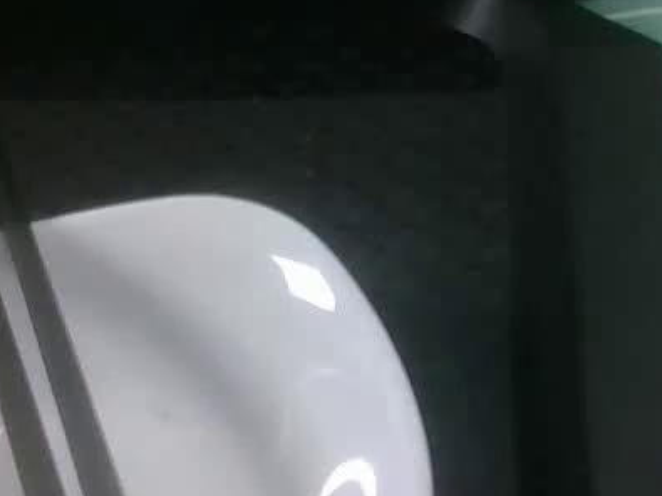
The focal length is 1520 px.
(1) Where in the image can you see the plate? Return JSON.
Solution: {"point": [228, 411]}
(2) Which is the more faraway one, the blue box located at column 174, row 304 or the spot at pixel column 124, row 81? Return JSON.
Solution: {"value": null}
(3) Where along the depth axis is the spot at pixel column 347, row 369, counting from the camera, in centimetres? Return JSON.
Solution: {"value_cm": 26.7}
